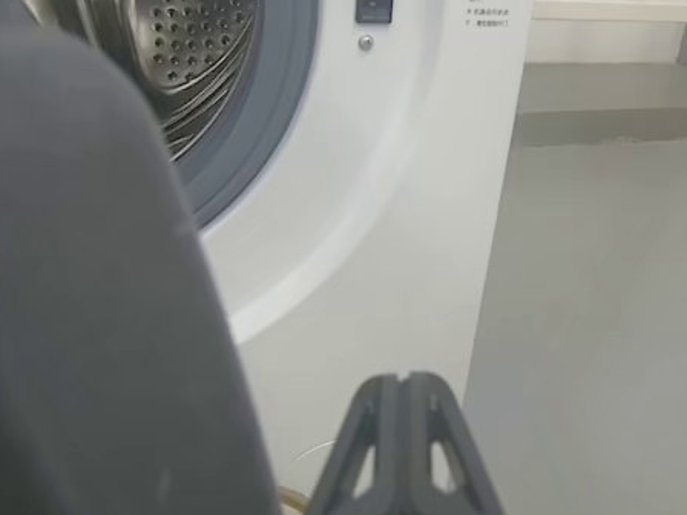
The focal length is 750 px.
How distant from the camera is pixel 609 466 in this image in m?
0.73

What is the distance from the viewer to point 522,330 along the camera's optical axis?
2.989 feet

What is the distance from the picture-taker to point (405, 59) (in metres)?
0.44

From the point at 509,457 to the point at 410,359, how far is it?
0.816 feet

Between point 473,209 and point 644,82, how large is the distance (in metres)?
1.18

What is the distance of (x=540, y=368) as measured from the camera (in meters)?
0.86

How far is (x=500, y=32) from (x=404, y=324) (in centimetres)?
21.2

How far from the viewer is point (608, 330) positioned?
0.92 m

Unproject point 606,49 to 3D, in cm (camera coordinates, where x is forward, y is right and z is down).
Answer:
(157.7, 56.0, -44.4)

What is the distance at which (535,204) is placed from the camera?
46.47 inches

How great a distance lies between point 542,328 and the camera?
91.7cm

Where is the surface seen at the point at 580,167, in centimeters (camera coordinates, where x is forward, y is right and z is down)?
(131.0, 41.7, -15.7)

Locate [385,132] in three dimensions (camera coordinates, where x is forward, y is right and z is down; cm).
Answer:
(46.0, 2.6, -7.5)

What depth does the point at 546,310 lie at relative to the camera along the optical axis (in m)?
0.95

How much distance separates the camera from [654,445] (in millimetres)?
759
